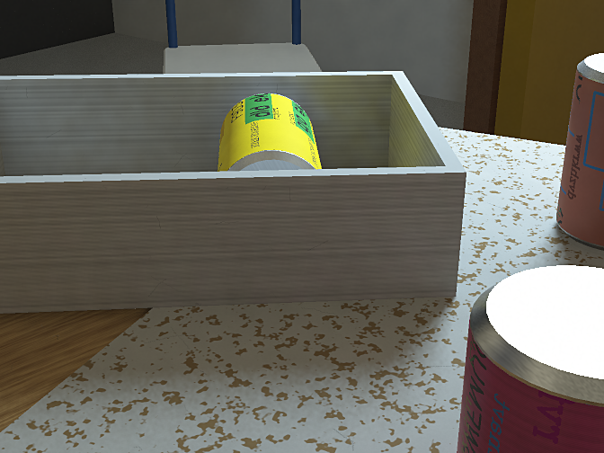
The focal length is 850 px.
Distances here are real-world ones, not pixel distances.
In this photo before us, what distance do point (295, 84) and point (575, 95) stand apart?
0.20 m

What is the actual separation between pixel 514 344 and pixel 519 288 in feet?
0.10

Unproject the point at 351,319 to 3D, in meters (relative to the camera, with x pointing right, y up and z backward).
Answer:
(0.027, -0.050, -0.455)

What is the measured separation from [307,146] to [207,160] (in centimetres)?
13.4

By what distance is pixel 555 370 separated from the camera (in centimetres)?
20.3

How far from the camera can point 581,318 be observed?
224 mm

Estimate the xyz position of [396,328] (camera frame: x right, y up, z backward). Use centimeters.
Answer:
(5.0, -5.4, -44.7)

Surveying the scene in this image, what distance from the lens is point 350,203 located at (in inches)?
17.63

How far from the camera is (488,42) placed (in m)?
2.58

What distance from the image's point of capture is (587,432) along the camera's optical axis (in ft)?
0.66

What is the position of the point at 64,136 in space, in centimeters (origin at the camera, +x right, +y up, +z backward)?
(-17.1, 6.5, -62.1)

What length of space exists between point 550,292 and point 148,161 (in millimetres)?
441

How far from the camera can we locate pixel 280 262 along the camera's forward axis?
46.0cm

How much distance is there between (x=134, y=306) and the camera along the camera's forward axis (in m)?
0.47

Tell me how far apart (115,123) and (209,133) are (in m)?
0.07

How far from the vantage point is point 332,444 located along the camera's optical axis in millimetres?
364

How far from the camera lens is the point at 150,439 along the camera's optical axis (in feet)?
1.21
